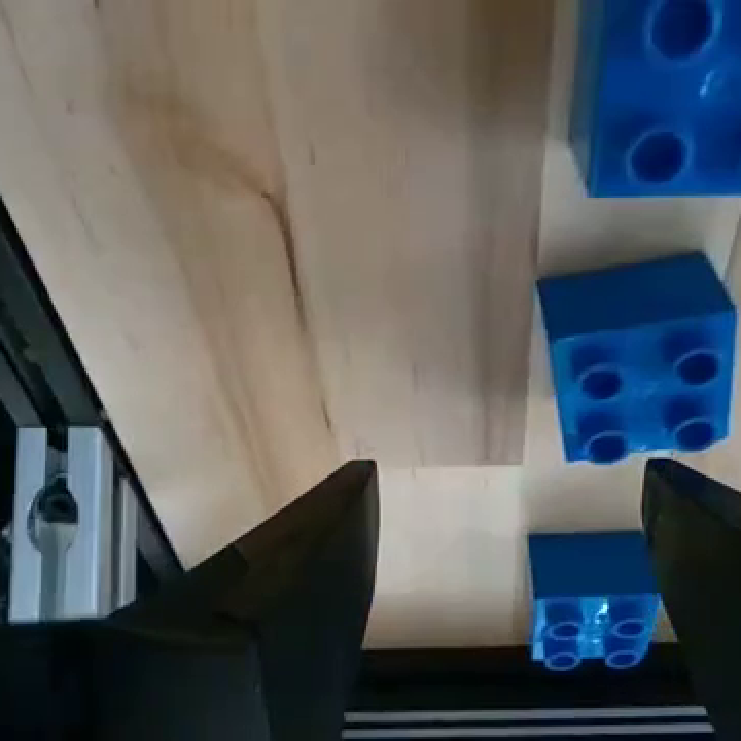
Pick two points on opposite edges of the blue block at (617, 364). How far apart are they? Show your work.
Physical span ≈ 3.1 cm
Endpoints: (551, 375), (732, 346)
Apparent span = √((732 - 551)² + (375 - 346)²) = 183 px
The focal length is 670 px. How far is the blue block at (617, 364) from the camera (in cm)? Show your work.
Depth = focal length · physical span / apparent span = 670 · 3.1 / 183 = 11.3 cm
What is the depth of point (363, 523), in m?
0.092
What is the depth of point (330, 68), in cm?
10.1
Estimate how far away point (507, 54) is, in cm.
10.0
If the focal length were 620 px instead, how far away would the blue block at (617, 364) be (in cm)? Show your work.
Depth = focal length · physical span / apparent span = 620 · 3.1 / 183 = 10.5 cm
